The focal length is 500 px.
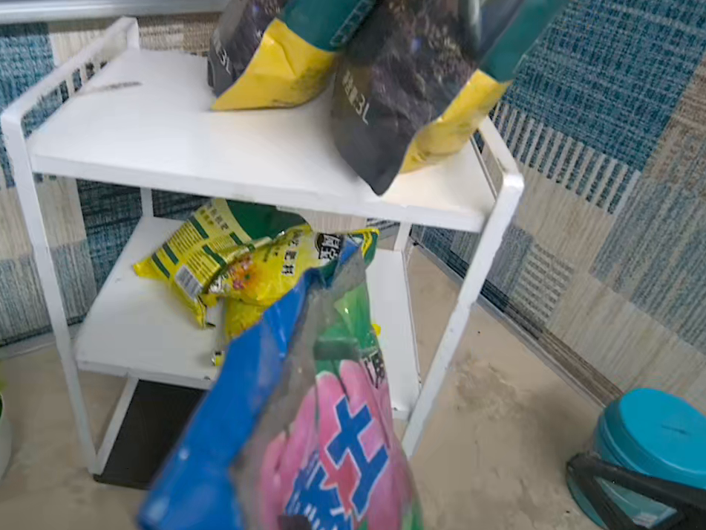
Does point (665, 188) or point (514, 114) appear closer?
point (665, 188)

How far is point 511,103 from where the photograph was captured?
2.530 feet

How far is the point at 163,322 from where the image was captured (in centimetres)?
41.9

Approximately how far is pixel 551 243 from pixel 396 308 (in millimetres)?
382

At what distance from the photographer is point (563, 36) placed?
0.681 metres

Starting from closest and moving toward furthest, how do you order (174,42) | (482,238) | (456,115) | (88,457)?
(456,115) → (482,238) → (88,457) → (174,42)

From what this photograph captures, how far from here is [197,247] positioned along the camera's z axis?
1.397ft

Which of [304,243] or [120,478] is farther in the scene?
[120,478]

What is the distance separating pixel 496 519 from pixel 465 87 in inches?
17.32

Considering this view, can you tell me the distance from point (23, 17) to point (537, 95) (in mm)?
635

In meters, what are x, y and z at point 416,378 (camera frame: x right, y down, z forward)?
(0.048, 0.087, 0.422)

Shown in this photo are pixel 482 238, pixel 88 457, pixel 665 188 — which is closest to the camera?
pixel 482 238

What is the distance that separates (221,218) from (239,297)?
7.6 cm

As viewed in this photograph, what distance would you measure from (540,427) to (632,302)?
19.7cm

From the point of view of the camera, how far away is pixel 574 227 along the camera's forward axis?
73.5 cm

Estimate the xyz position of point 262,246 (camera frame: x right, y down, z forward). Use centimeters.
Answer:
(-8.1, -1.5, 42.3)

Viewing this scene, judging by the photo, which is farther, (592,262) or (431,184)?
(592,262)

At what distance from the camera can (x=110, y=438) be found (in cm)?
50.8

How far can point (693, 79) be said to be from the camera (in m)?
0.578

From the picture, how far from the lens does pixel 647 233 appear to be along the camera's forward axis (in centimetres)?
65.5

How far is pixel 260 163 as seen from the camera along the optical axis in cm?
29.6

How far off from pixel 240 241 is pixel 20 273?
338 mm

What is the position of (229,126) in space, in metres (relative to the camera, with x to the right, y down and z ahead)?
(-0.085, -0.087, 0.326)
